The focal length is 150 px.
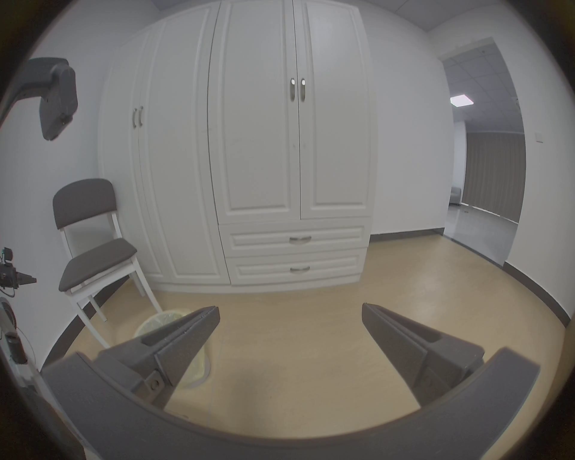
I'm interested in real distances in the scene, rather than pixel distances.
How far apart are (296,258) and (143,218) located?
871 millimetres

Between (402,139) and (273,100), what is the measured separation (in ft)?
4.25

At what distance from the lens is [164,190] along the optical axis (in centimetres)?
62.1

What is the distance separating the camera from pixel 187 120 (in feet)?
1.72

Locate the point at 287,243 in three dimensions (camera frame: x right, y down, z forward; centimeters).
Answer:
(0.4, 6.8, 77.8)

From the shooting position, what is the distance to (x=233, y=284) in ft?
2.78

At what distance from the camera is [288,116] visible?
57.1 centimetres

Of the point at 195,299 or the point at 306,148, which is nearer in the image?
the point at 306,148

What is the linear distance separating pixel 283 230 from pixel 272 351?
1.786ft

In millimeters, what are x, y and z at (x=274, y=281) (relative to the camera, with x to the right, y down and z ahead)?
(-74, 292, 860)

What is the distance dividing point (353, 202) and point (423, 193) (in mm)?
1312

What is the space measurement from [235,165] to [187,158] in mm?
234

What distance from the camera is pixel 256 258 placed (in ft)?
2.61

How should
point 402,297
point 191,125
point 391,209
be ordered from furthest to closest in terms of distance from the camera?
1. point 391,209
2. point 402,297
3. point 191,125

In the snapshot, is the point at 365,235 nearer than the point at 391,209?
Yes

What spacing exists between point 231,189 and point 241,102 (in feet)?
1.27

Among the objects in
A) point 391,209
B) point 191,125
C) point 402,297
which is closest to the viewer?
point 191,125

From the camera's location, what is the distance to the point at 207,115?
531 mm

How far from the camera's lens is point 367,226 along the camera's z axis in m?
0.79

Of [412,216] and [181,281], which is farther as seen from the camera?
[412,216]

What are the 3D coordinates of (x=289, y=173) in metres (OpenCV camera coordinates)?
(0.010, -0.251, 0.661)

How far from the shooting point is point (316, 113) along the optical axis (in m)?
0.57

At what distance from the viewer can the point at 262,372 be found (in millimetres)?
456
